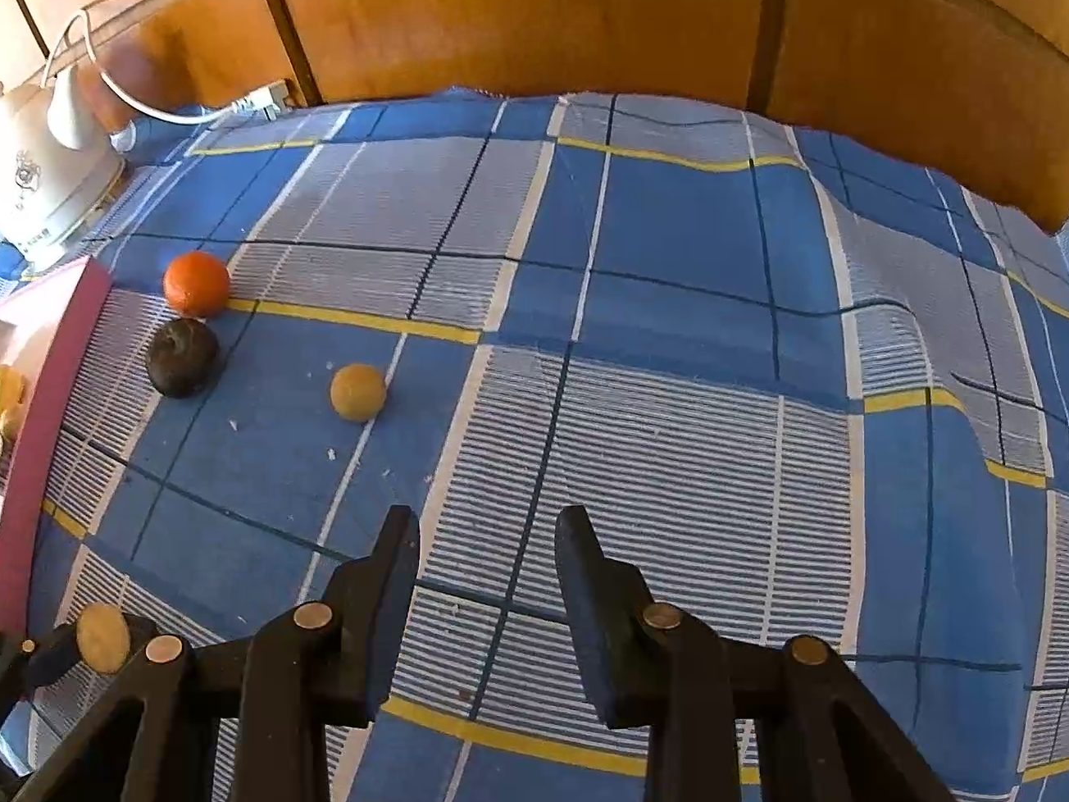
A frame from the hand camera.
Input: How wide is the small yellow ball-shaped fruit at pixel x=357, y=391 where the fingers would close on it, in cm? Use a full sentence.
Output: The width of the small yellow ball-shaped fruit at pixel x=357, y=391 is 2.4 centimetres.
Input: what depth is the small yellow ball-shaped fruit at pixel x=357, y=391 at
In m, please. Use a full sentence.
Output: From the viewpoint of this photo, the small yellow ball-shaped fruit at pixel x=357, y=391 is 0.204 metres away.
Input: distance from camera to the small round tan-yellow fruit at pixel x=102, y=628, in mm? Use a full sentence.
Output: The camera is separated from the small round tan-yellow fruit at pixel x=102, y=628 by 148 millimetres.
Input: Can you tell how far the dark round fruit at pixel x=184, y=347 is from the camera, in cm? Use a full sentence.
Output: In this image, the depth of the dark round fruit at pixel x=184, y=347 is roughly 22.5 centimetres.
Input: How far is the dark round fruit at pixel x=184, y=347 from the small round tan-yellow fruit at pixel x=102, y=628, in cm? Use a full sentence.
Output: The distance of the dark round fruit at pixel x=184, y=347 from the small round tan-yellow fruit at pixel x=102, y=628 is about 14.4 centimetres.
